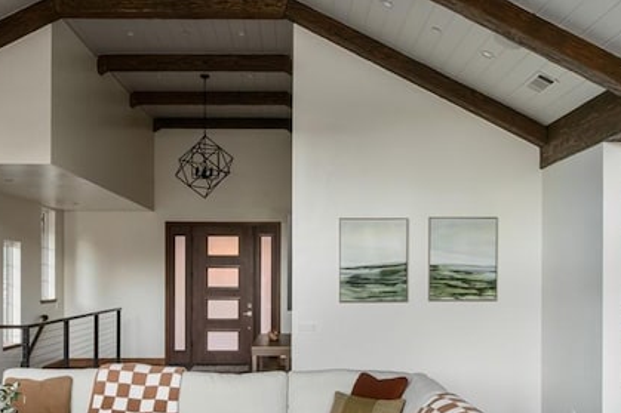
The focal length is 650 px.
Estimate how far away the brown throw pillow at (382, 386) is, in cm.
404.3
